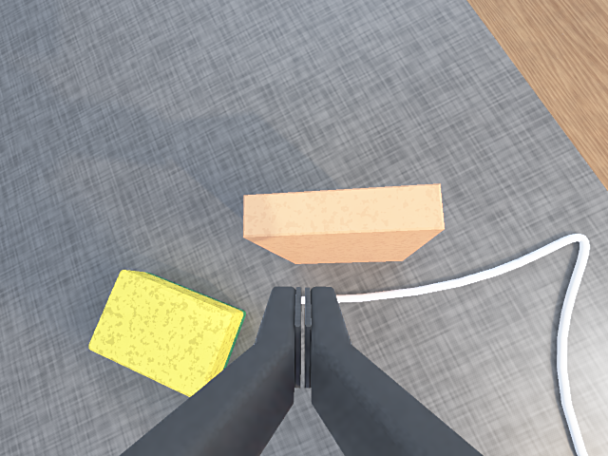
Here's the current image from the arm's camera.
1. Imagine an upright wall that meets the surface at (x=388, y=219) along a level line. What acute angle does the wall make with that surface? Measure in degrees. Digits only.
90
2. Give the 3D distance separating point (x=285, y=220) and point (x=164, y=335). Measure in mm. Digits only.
144
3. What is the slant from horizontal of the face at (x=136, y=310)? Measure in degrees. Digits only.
0
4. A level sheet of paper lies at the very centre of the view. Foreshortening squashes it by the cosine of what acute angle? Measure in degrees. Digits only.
14
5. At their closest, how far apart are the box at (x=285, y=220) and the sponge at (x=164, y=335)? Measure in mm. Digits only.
51
